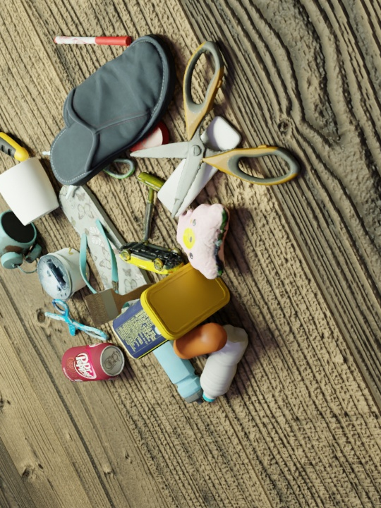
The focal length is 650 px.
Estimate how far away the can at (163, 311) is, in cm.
89.9
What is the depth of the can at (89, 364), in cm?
113.2
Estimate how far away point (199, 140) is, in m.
0.787
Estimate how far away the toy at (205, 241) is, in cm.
86.3
